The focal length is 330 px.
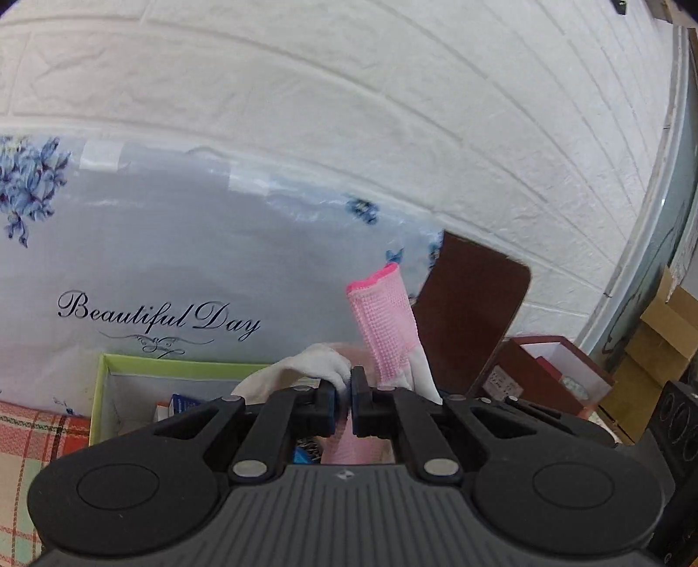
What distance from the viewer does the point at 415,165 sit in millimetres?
274

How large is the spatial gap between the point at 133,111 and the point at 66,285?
0.442ft

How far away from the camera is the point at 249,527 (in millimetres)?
44

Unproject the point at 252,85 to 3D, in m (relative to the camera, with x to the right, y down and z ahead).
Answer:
(-0.064, -0.148, 0.188)

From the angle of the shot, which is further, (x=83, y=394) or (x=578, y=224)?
(x=578, y=224)

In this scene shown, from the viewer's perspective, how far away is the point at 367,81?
21.5 centimetres

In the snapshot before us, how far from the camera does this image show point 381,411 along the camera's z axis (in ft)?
0.338

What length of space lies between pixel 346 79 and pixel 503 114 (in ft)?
0.601

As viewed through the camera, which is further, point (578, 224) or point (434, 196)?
point (578, 224)

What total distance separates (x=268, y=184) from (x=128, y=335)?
0.163 metres

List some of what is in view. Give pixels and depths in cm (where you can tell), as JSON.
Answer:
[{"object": "green-rimmed open box", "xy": [130, 366], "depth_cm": 22.2}, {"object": "plaid cloth", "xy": [26, 441]}, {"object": "sock", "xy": [386, 322]}]

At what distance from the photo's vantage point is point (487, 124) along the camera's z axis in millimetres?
277

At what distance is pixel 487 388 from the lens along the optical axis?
517 millimetres

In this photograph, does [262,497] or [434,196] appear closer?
[262,497]

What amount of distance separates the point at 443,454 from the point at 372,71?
10.18 inches

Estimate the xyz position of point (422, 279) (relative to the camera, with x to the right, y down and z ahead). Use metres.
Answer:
(0.079, -0.016, 0.317)

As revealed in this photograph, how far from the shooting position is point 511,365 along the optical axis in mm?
481

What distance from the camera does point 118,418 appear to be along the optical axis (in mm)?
232
